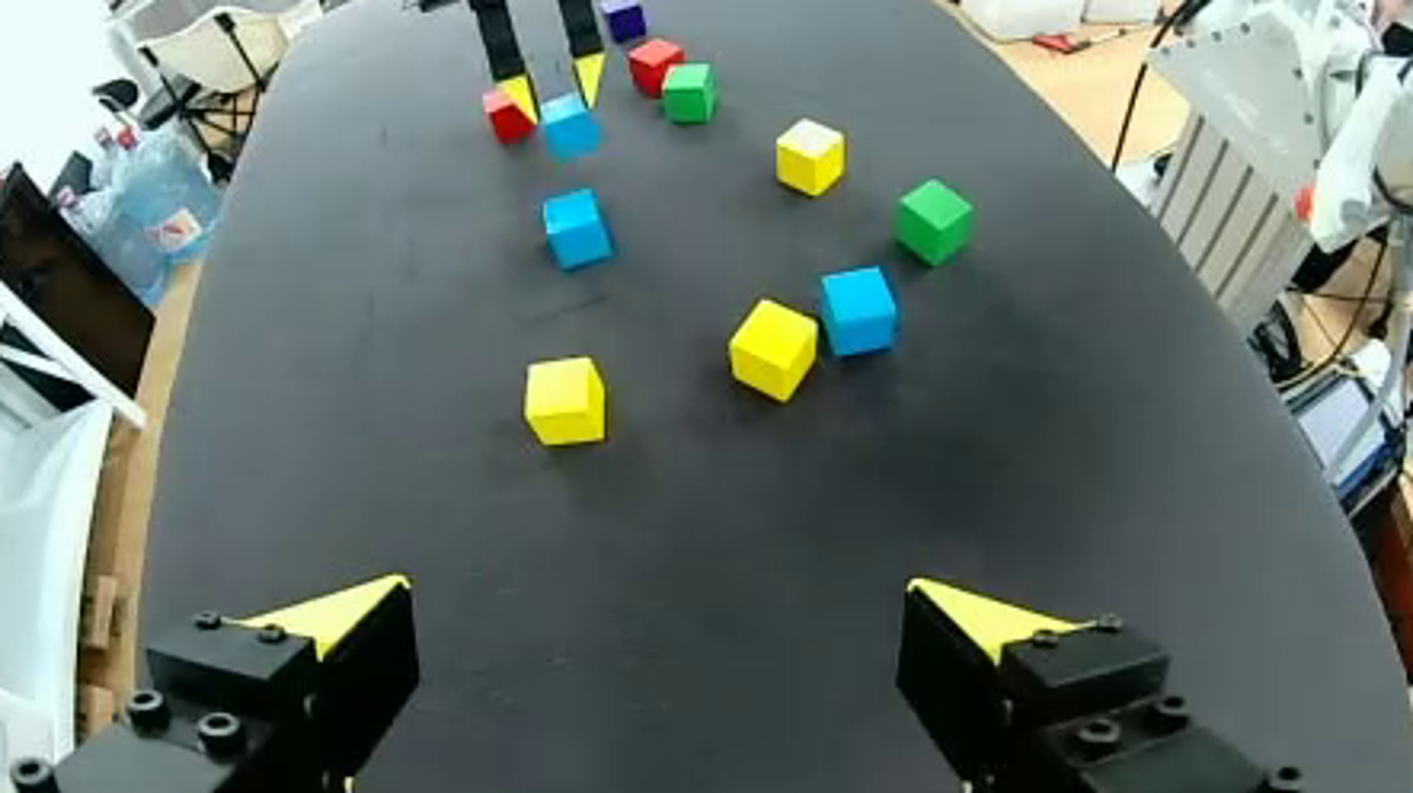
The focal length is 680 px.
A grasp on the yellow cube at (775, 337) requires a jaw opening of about 3.7cm.
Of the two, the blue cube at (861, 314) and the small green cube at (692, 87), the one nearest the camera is the blue cube.
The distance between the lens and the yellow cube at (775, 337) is 30.6cm.
